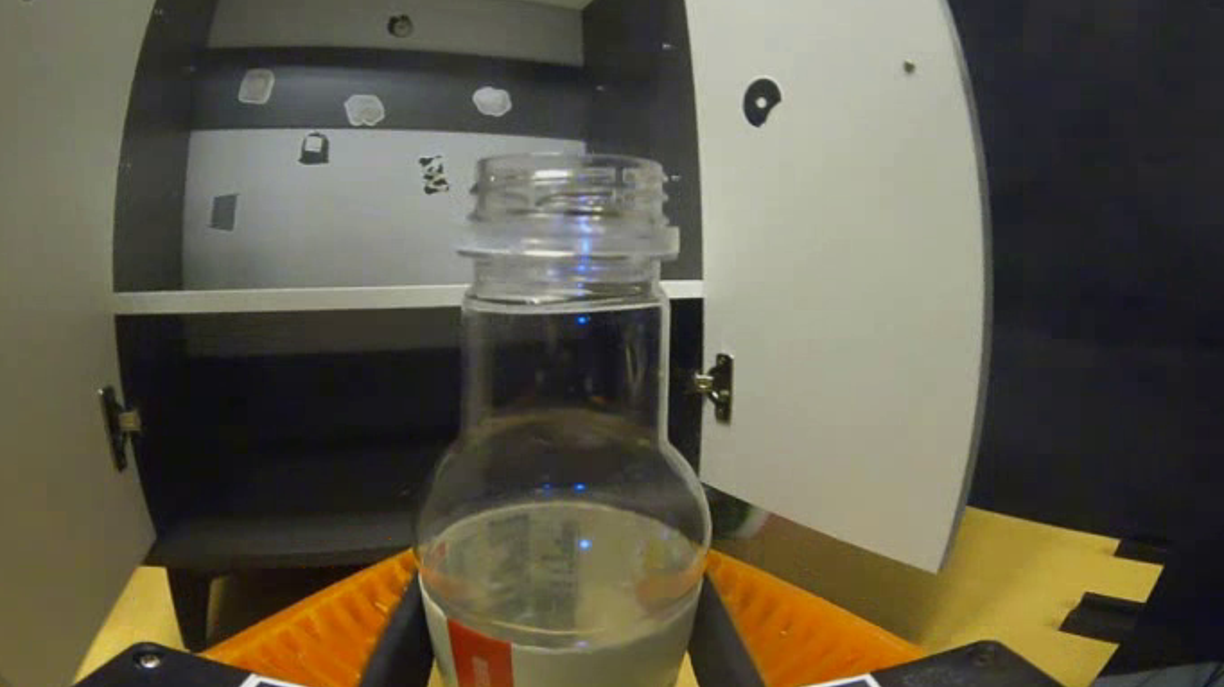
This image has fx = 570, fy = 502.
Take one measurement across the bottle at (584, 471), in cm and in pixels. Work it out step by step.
Actual size ~ 5.1 cm
Opposite edges: (435, 471), (693, 471)
Apparent size = 693 - 435 = 258 px
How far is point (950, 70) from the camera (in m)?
0.236
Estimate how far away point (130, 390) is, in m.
0.310
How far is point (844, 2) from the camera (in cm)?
29.4
